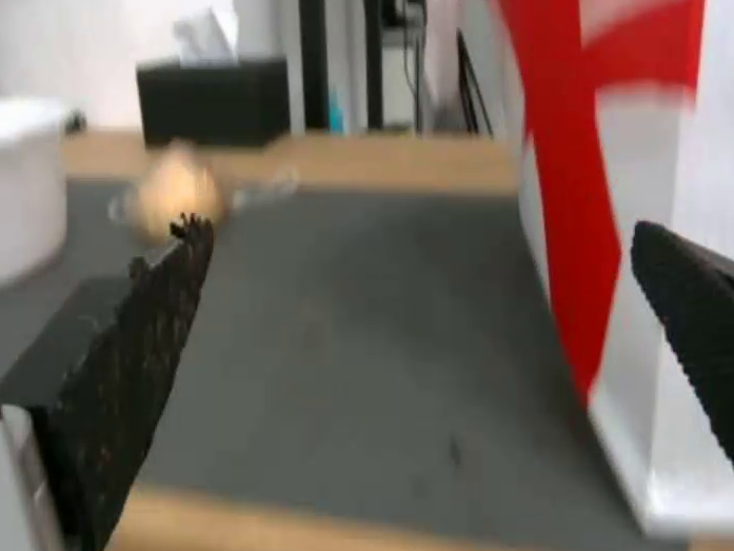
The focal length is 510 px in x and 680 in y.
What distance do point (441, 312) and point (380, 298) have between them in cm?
4.9

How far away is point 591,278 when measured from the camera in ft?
0.754

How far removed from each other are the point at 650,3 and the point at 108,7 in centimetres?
96.0

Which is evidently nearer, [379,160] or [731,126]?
[731,126]

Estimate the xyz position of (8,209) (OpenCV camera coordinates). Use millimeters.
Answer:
(-278, -39, 405)

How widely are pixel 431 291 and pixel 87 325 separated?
1.065 feet

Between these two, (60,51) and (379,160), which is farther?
(60,51)

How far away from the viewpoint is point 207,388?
0.317 metres

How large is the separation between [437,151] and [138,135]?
533mm

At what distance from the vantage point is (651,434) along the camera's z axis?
211mm

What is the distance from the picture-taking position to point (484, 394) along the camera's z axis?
11.59 inches

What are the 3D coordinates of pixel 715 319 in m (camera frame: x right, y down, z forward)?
(0.065, 0.006, 0.094)

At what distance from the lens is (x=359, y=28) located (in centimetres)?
153.0

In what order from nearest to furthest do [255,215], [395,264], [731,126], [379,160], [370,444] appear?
[731,126]
[370,444]
[395,264]
[255,215]
[379,160]

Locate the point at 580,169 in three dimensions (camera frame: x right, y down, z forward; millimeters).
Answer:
(95, -36, 224)

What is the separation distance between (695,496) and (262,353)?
245mm

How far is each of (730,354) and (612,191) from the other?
130 millimetres

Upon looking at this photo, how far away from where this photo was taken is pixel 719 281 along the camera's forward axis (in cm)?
9.3

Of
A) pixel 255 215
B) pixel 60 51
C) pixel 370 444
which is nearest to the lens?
pixel 370 444

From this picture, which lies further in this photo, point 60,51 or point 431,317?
point 60,51

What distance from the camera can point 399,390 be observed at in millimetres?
304

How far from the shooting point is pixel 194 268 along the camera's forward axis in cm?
11.6

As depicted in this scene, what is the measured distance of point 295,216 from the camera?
1.777 feet
